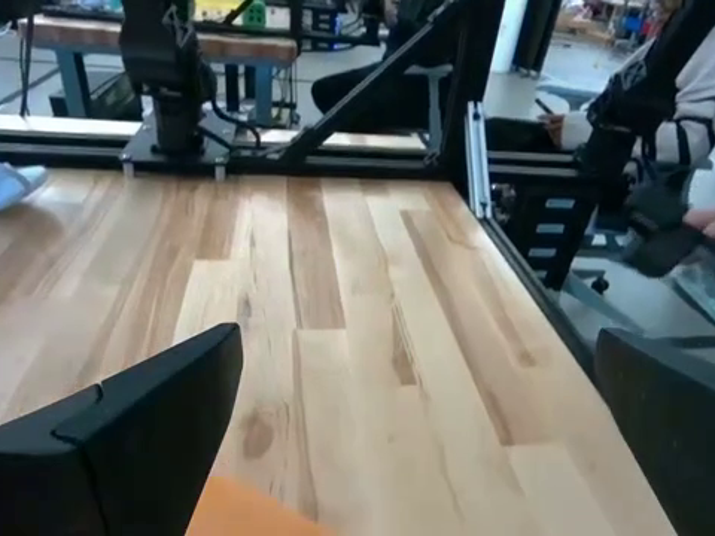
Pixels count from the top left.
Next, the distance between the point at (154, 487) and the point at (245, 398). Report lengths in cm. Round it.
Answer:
28 cm.
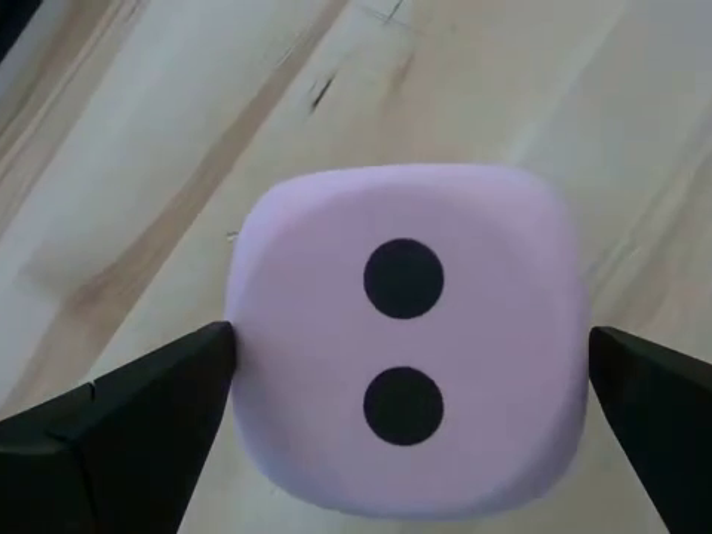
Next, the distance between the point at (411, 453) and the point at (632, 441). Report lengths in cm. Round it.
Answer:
4 cm.
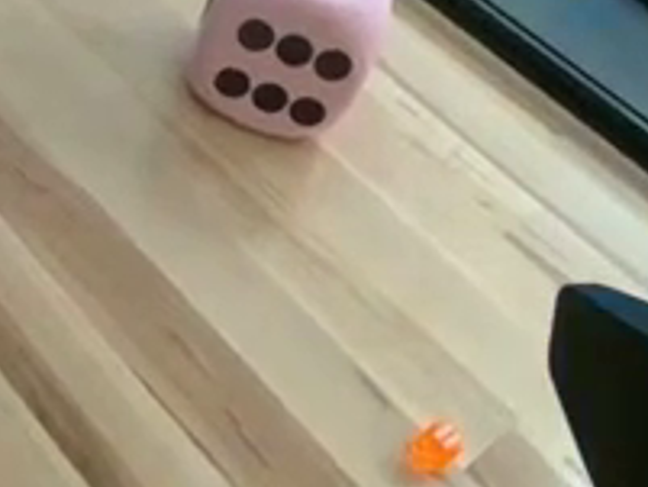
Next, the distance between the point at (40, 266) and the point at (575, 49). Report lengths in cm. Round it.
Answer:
246 cm.
